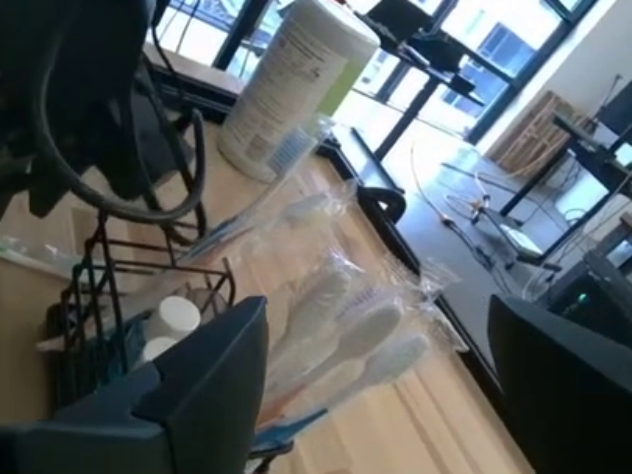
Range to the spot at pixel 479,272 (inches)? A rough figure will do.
124 in
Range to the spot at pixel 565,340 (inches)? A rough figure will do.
3 in
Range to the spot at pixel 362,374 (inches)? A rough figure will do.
8 in
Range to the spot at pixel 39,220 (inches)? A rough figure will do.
15 in
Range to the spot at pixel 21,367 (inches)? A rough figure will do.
12 in
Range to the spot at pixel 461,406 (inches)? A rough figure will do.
20 in
